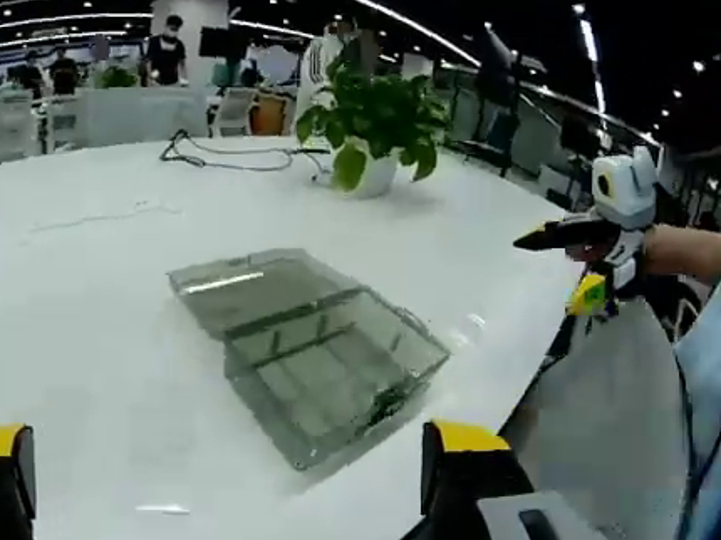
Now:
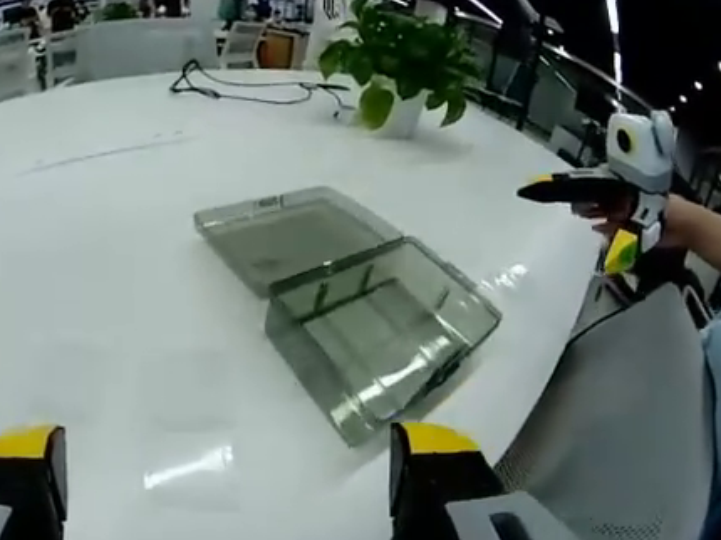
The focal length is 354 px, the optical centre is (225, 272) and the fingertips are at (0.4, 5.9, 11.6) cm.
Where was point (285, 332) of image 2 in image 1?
[241, 376]
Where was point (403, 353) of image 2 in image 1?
[353, 389]
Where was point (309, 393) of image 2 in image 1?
[262, 427]
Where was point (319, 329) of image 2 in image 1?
[272, 372]
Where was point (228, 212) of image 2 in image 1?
[200, 271]
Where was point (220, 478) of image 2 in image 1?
[179, 504]
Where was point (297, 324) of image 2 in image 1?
[251, 369]
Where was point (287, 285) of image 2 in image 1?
[242, 332]
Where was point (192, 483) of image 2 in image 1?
[153, 509]
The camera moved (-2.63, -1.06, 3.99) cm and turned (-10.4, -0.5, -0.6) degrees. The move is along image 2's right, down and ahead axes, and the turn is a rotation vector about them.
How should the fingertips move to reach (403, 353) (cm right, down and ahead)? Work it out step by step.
Match in image 1: (353, 389)
Lens distortion: too large to triangulate
Depth ~ 24.5 cm
Right of the camera ~ 13.8 cm
Down from the camera ~ 6.2 cm
Offset = (right, down, depth) - fingertips = (13.8, 6.2, 24.5) - (0.4, 5.9, 11.6) = (13.4, 0.3, 12.9) cm
Between the fingers? no
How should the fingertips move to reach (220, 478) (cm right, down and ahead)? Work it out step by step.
Match in image 1: (179, 504)
Lens distortion: too large to triangulate
Depth ~ 17.6 cm
Right of the camera ~ -0.3 cm
Down from the camera ~ 11.6 cm
Offset = (right, down, depth) - fingertips = (-0.3, 11.6, 17.6) - (0.4, 5.9, 11.6) = (-0.7, 5.7, 6.0) cm
Between the fingers? no
